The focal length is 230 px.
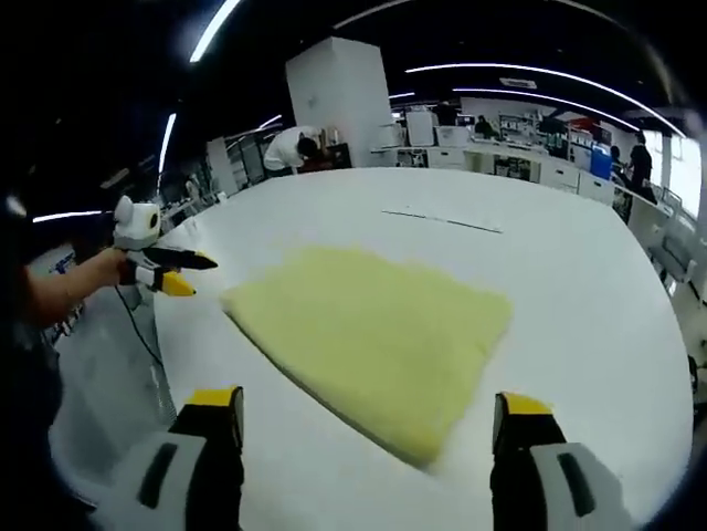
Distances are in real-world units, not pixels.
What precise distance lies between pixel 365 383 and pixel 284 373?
0.294ft

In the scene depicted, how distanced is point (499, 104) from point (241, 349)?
673.9 centimetres

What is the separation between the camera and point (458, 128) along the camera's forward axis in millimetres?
1771

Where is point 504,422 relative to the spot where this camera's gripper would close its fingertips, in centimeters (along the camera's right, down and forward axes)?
(4.5, 0.1, -5.8)

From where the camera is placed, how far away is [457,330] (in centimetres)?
23.2

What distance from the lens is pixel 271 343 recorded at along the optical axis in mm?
263

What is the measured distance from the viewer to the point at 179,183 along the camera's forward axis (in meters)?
3.669

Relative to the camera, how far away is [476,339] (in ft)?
0.714

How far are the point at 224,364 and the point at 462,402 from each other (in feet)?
0.888

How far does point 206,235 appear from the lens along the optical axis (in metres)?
0.763

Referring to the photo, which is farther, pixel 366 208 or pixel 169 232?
pixel 169 232

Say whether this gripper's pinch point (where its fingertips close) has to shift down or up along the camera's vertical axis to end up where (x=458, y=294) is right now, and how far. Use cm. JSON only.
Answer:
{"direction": "up", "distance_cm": 4.2}

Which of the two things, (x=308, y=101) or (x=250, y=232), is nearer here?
(x=250, y=232)

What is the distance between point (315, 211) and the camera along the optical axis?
655 millimetres

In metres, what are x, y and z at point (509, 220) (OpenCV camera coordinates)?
(0.324, -0.142, 0.435)

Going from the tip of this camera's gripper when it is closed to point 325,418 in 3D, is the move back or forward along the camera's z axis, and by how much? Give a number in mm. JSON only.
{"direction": "forward", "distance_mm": 54}

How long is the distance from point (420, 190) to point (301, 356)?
2.028 ft

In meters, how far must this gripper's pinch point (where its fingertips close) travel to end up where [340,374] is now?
0.101

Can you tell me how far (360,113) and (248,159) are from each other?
148.00 inches

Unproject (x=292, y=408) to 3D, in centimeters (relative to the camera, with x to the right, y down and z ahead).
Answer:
(-6.9, 11.8, 19.2)

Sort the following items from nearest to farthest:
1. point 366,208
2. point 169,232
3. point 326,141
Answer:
point 366,208
point 169,232
point 326,141

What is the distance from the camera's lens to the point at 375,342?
243mm

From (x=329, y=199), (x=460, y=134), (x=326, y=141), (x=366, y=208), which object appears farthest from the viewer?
(x=326, y=141)

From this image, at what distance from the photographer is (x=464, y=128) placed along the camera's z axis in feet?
5.925

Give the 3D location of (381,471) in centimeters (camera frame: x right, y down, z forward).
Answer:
(1.3, 14.4, 13.6)

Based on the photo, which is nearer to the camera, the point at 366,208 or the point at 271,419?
the point at 271,419

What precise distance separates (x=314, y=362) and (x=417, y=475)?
15.2 cm
